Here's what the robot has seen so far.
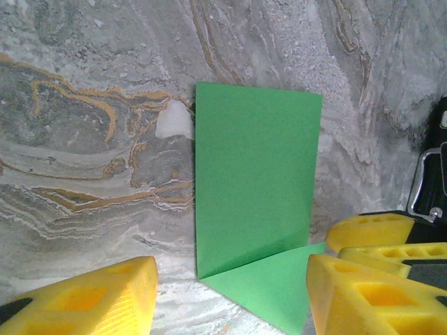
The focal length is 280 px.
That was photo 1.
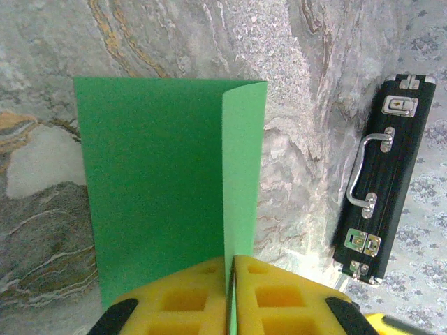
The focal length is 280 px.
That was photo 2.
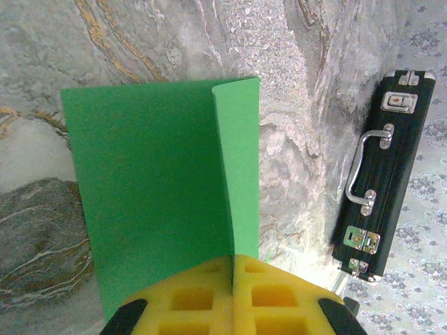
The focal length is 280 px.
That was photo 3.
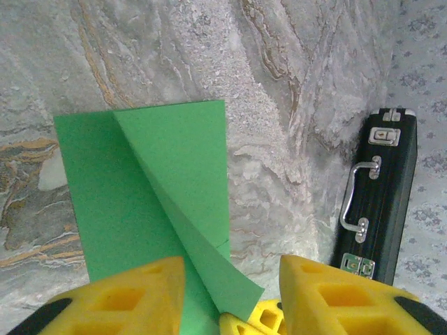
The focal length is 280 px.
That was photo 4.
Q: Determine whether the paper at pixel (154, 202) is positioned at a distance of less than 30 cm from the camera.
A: yes
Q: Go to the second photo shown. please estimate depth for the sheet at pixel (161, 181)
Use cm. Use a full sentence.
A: The sheet at pixel (161, 181) lies at roughly 8 cm from the camera.
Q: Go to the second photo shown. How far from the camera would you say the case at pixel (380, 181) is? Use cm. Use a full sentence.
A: The image puts the case at pixel (380, 181) at a depth of 37 cm.
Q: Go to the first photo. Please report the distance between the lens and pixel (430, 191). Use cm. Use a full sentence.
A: The camera sees pixel (430, 191) at a depth of 37 cm.
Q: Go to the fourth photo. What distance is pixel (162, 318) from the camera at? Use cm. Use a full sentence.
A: Along the camera's viewing axis, pixel (162, 318) is 7 cm out.
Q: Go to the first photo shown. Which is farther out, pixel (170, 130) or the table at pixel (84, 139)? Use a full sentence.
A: Measured from the camera, the farther of pixel (170, 130) and the table at pixel (84, 139) is pixel (170, 130).
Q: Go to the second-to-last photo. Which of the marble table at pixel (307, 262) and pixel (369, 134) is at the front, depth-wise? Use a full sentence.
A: The nearer to the camera, of the marble table at pixel (307, 262) and pixel (369, 134), is the marble table at pixel (307, 262).
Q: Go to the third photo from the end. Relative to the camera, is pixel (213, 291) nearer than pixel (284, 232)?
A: yes
